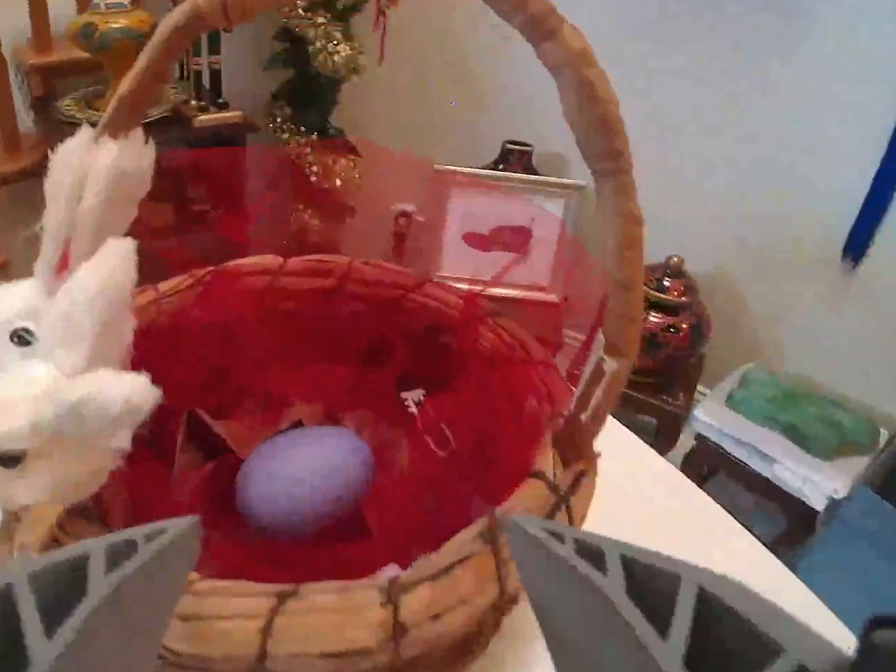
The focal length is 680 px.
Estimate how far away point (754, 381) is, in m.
1.258
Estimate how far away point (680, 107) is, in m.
1.308
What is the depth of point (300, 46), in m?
1.237
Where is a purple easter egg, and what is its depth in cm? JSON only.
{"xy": [304, 483], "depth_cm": 24.2}
